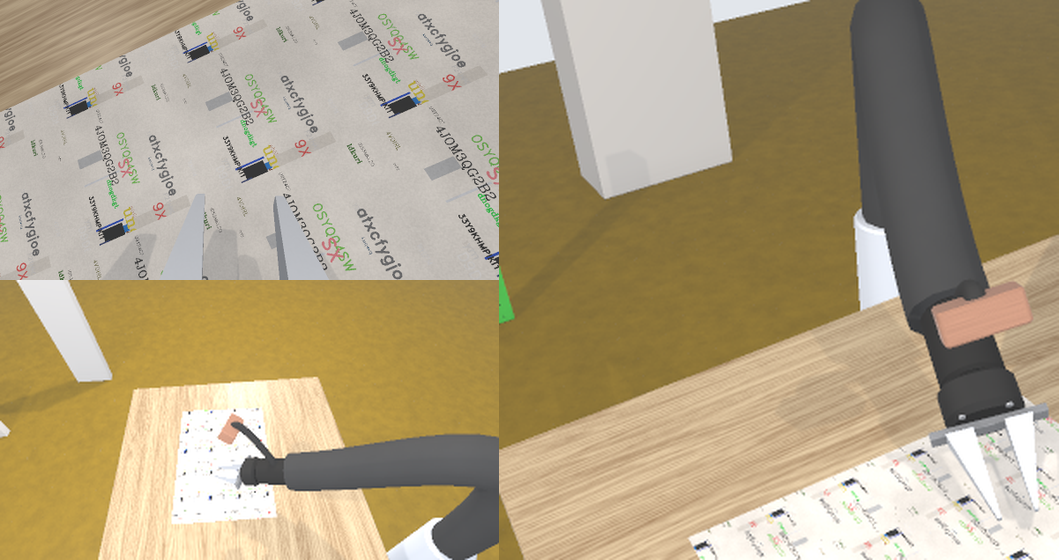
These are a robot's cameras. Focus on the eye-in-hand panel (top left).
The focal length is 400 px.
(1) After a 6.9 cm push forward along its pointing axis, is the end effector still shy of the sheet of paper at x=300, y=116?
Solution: no
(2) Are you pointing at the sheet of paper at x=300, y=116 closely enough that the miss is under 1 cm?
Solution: no
